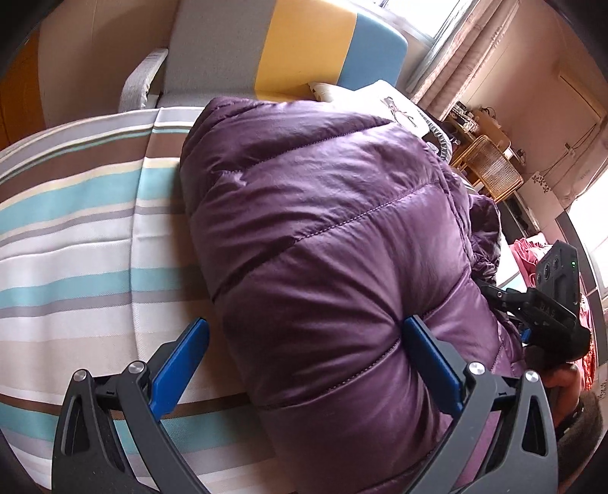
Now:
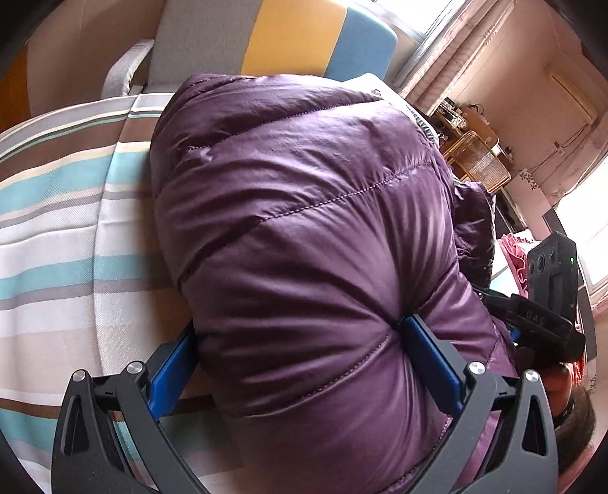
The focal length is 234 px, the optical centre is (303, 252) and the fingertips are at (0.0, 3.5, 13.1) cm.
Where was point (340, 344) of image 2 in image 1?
[360, 344]
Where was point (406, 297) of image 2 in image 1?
[418, 302]
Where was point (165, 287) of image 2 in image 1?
[201, 298]
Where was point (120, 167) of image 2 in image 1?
[149, 182]
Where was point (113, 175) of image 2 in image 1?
[143, 191]
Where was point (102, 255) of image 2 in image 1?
[139, 267]
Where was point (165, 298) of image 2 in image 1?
[199, 308]
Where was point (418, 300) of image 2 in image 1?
[429, 304]
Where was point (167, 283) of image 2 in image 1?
[203, 294]
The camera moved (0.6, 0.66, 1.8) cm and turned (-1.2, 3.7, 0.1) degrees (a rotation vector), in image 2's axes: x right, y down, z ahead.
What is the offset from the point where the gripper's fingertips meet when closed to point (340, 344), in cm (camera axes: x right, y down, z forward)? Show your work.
Match in image 1: (360, 344)
Lens distortion: small
Corrected for the turn = (360, 344) rotated by (1.2, -3.7, -0.1) degrees = (344, 337)
Shift in y = 337 − 344 = -7 px, too small to triangulate
Depth ≈ 8.2 cm
Right of the camera ≈ 1.4 cm
Down from the camera ≈ 3.4 cm
From the fingertips = (right, down, depth) − fingertips = (1.4, 3.4, 8.2) − (0.0, 3.5, 13.1) = (1.4, -0.1, -4.9) cm
Between the fingers? maybe
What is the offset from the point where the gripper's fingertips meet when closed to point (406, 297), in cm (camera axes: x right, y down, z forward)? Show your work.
Match in image 1: (418, 302)
Lens distortion: too large to triangulate
Depth ≈ 11.1 cm
Right of the camera ≈ 5.3 cm
Down from the camera ≈ 2.3 cm
From the fingertips = (right, down, depth) − fingertips = (5.3, 2.3, 11.1) − (0.0, 3.5, 13.1) = (5.3, -1.2, -2.0) cm
Between the fingers? no
